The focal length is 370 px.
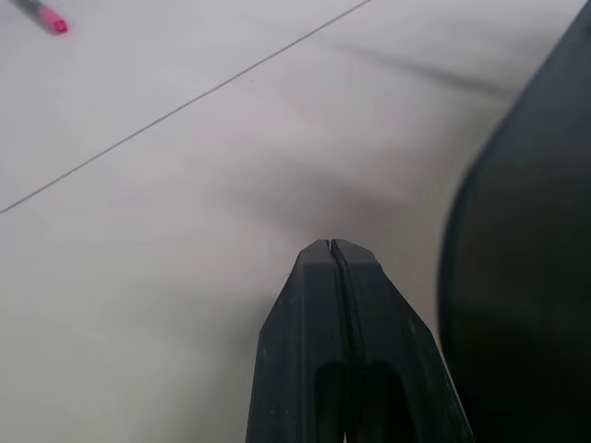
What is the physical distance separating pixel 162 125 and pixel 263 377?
7.13 inches

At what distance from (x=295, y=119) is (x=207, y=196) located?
6.5cm

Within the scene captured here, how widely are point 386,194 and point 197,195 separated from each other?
3.28 inches

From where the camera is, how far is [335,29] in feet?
0.870

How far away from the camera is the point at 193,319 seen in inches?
4.91

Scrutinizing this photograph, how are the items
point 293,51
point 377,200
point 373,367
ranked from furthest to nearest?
point 293,51 > point 377,200 > point 373,367

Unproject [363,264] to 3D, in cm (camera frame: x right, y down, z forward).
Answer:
(1.4, 0.9, 7.5)

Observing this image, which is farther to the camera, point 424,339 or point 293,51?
point 293,51

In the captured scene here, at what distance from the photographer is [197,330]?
12.2 cm

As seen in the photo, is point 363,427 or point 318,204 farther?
point 318,204

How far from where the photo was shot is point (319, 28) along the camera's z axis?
27.1cm

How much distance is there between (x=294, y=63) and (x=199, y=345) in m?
0.190

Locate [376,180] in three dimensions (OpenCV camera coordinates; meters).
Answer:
(0.035, -0.018, 0.156)

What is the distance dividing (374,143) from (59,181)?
159mm

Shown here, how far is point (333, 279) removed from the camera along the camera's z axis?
2.80 inches

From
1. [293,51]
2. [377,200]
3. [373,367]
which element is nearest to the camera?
[373,367]

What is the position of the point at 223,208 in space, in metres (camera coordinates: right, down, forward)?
(-0.031, -0.006, 0.158)

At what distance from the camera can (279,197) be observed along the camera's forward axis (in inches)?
6.23

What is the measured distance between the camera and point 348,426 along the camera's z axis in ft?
0.204

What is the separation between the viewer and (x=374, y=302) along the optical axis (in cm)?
6.6

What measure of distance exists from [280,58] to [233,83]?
40 mm

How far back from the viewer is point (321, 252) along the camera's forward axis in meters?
0.082
